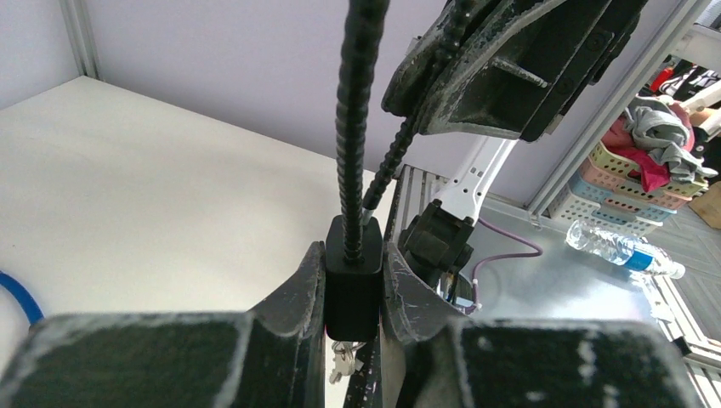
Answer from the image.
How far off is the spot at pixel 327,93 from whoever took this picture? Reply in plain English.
The spot at pixel 327,93 sits 75.0 cm from the camera.

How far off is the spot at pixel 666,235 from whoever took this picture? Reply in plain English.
The spot at pixel 666,235 sits 250.2 cm from the camera.

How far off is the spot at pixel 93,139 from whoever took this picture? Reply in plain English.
The spot at pixel 93,139 sits 64.0 cm from the camera.

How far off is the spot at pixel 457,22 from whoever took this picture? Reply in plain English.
The spot at pixel 457,22 sits 9.8 cm from the camera.

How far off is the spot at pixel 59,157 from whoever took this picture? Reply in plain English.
The spot at pixel 59,157 sits 59.0 cm from the camera.

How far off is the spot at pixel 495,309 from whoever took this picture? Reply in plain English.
The spot at pixel 495,309 sits 58.3 cm from the camera.

